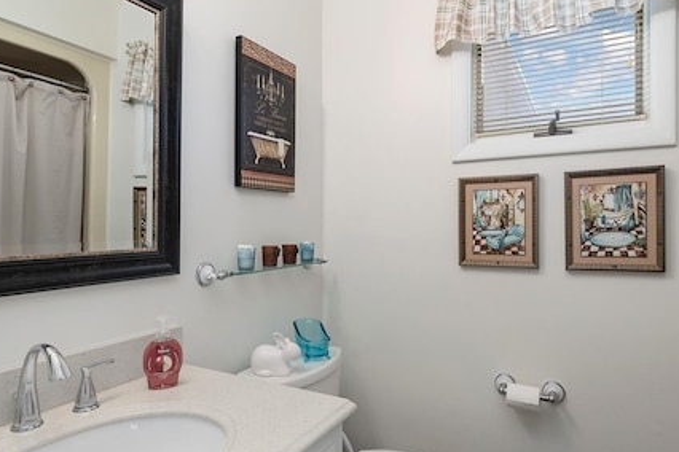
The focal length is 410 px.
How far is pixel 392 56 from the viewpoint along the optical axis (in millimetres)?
1746

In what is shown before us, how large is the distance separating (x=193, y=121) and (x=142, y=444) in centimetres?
89

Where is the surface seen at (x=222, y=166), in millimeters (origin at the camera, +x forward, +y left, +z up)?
(1408, 387, 200)

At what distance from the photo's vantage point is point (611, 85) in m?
1.39

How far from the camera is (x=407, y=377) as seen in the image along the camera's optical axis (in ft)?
5.69

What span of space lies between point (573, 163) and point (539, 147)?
12 centimetres

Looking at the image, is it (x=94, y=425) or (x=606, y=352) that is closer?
(x=94, y=425)

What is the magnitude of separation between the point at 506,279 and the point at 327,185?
34.2 inches

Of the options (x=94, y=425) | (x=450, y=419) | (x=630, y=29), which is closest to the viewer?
(x=94, y=425)

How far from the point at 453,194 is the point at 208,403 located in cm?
113

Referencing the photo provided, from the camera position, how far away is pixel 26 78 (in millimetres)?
955

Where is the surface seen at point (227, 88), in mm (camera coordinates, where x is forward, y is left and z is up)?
(1421, 375, 466)

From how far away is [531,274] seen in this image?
149 cm

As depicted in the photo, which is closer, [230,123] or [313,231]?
[230,123]

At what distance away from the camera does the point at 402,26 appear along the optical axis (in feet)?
5.66

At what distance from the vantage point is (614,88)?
4.54ft

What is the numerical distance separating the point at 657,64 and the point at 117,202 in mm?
1684

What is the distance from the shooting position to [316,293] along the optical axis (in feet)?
6.15

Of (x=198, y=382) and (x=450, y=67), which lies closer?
(x=198, y=382)

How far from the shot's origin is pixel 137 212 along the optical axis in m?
1.16

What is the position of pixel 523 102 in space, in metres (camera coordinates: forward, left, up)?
(1.53, -0.70, 0.47)

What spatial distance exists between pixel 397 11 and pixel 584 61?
2.50ft

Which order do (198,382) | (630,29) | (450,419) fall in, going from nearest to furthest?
1. (198,382)
2. (630,29)
3. (450,419)
